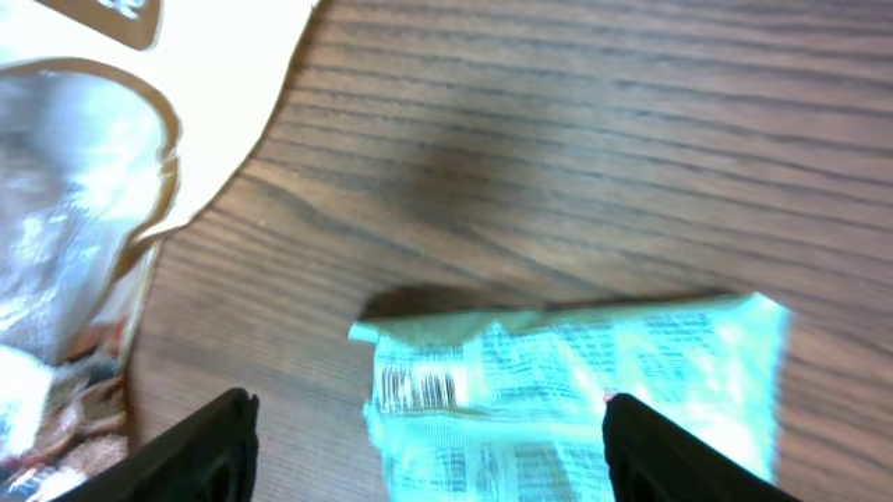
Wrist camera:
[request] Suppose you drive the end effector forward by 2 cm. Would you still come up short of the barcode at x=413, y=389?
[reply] Yes.
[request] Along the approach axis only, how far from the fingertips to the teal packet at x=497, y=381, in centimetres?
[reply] ~3.3 cm.
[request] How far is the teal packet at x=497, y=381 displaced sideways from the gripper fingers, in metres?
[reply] Right 0.016 m.
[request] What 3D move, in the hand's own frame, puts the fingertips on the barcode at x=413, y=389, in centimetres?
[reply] Left 0.9 cm, down 2.3 cm and forward 3.4 cm.
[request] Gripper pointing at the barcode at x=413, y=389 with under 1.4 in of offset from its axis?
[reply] Yes.
